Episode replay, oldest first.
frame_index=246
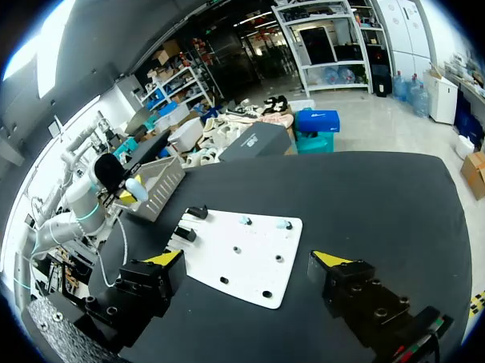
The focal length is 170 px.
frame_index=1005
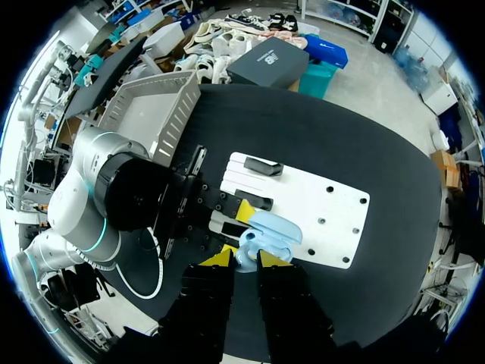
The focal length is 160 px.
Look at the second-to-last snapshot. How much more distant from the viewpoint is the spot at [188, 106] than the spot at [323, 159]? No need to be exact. roughly 323 centimetres
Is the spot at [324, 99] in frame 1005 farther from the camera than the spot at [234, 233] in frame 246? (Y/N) Y
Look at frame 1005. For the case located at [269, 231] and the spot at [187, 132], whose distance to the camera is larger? the spot at [187, 132]
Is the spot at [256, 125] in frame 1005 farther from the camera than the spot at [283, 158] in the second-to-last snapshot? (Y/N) N
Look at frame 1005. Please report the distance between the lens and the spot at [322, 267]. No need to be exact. roughly 26 centimetres
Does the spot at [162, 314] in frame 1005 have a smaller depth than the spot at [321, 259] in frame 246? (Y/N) N
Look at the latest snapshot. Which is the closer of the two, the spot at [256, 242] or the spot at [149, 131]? the spot at [256, 242]
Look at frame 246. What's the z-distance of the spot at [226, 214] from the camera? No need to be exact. roughly 36 centimetres
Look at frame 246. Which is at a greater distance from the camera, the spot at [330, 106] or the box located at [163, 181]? the spot at [330, 106]
